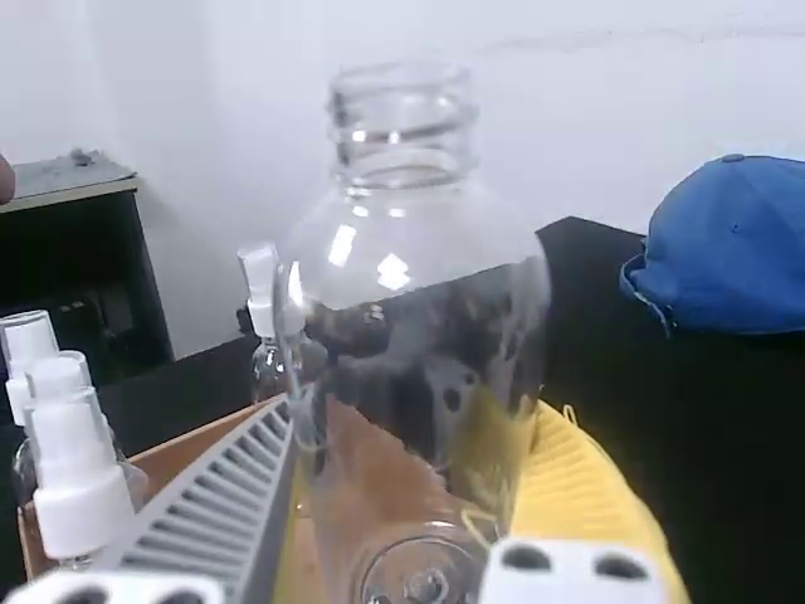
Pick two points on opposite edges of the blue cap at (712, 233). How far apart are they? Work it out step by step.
Actual size ≈ 14.8 cm
Edge pixels: (712, 161), (712, 329)
Size in pixels = 329 - 161 = 168 px
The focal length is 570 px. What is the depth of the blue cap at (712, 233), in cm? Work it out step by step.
Depth = focal length * actual size / size in pixels = 570 * 14.8 / 168 = 50.2 cm
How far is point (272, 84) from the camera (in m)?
1.185
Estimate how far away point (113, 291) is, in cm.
166.0
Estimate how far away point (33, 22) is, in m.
1.570
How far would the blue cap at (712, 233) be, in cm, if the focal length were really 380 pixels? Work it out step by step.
Depth = focal length * actual size / size in pixels = 380 * 14.8 / 168 = 33.5 cm
